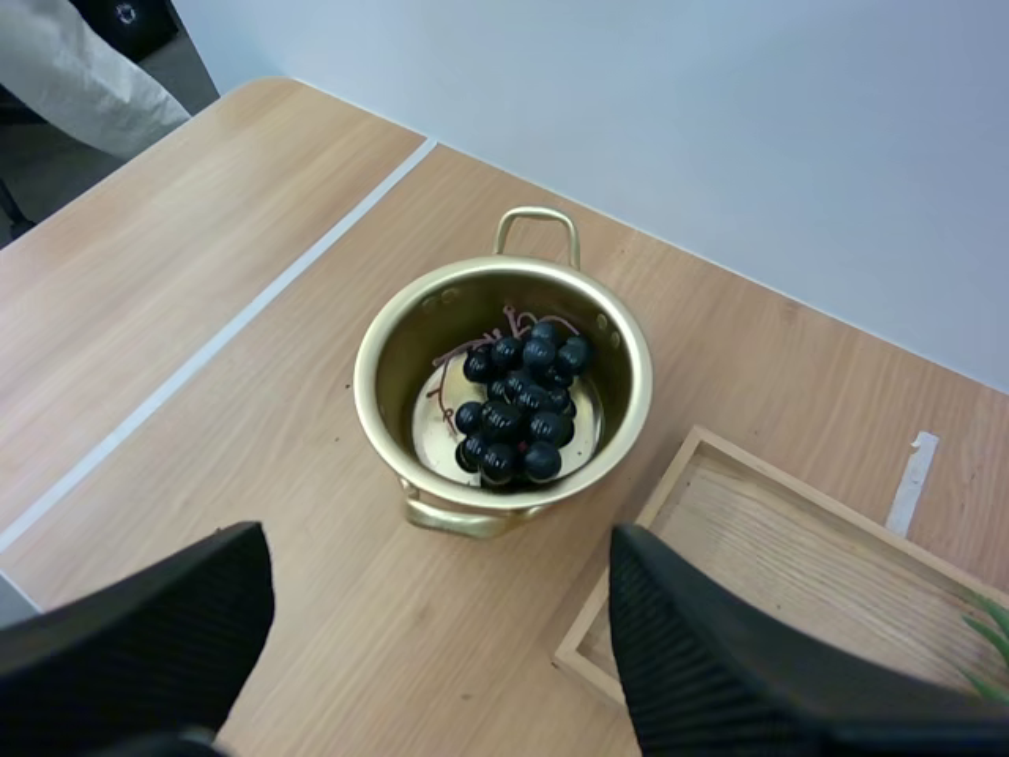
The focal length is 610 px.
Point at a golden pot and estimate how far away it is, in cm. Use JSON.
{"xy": [453, 303], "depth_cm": 39.0}
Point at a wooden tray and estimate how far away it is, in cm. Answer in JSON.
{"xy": [785, 548], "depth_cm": 34.7}
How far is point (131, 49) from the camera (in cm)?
179.7
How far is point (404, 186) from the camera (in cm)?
52.1
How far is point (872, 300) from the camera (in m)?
0.411
